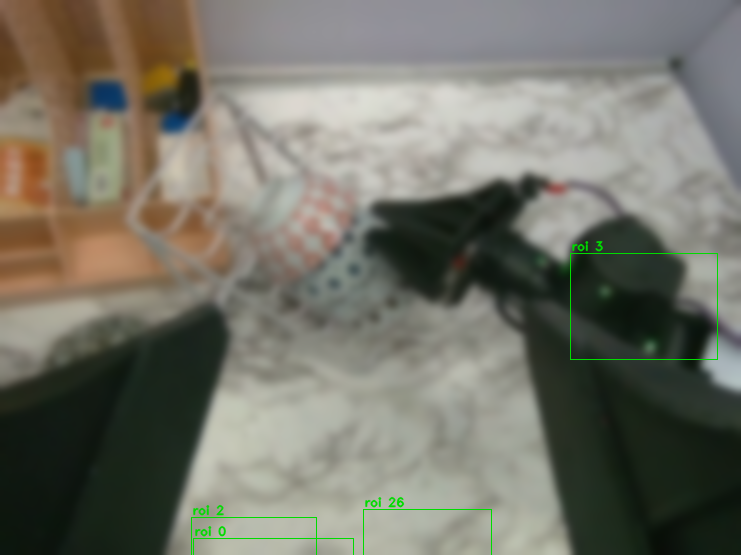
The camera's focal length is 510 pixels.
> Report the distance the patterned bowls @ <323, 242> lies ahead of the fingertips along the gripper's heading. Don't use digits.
Two hundred nine millimetres
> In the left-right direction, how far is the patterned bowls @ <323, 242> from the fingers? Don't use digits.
Fifty-seven millimetres to the left
